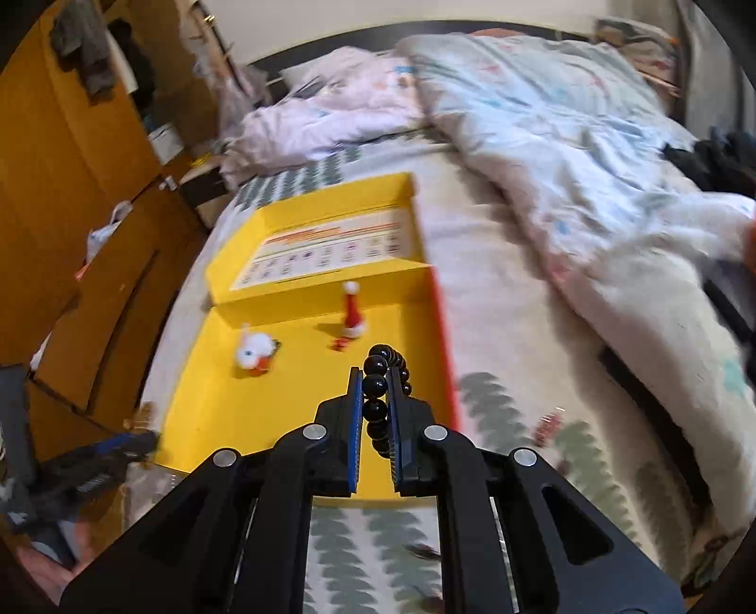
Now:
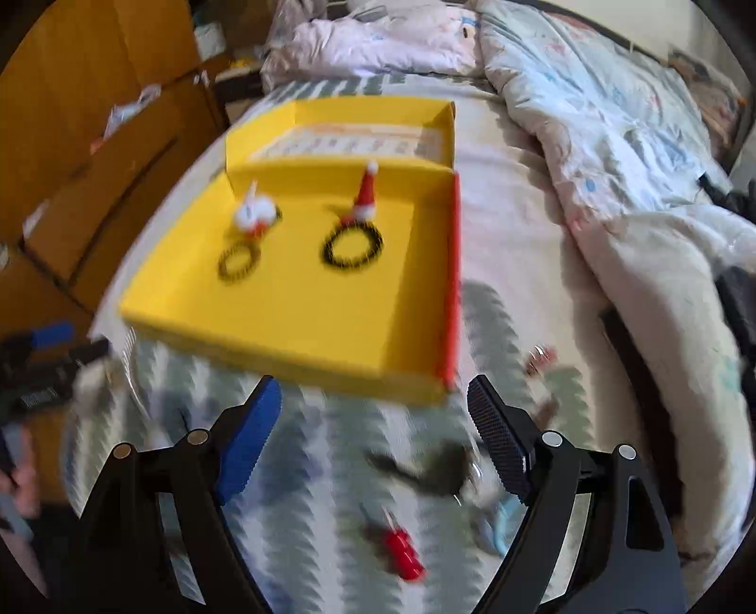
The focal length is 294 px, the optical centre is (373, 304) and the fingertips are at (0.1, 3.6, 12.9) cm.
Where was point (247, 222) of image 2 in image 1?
[248, 359]
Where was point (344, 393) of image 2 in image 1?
[382, 510]
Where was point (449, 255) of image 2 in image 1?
[441, 358]
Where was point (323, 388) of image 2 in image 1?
[362, 509]
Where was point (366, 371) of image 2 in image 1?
[393, 500]
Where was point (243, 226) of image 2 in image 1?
[245, 364]
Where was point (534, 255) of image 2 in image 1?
[522, 321]
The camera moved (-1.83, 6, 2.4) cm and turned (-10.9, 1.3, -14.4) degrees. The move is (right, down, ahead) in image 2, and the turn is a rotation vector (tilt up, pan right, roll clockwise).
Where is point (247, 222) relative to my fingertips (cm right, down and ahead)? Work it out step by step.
In image 1: (248, 359)
Lens distortion: too large to triangulate
Depth by eye ~ 30.3 cm
Right of the camera ~ -14.3 cm
Down from the camera ~ -9.3 cm
Offset = (right, down, depth) - fingertips = (-14.3, -9.3, 30.3) - (0.1, 3.6, 12.9) = (-14.4, -12.9, 17.4) cm
Between the fingers? no
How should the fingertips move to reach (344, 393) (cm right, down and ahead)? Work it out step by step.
In image 1: (382, 510)
Lens distortion: too large to triangulate
Depth by eye ~ 21.5 cm
Right of the camera ~ -2.2 cm
Down from the camera ~ 6.8 cm
Offset = (right, down, depth) - fingertips = (-2.2, 6.8, 21.5) - (0.1, 3.6, 12.9) = (-2.3, 3.2, 8.6) cm
Between the fingers? no
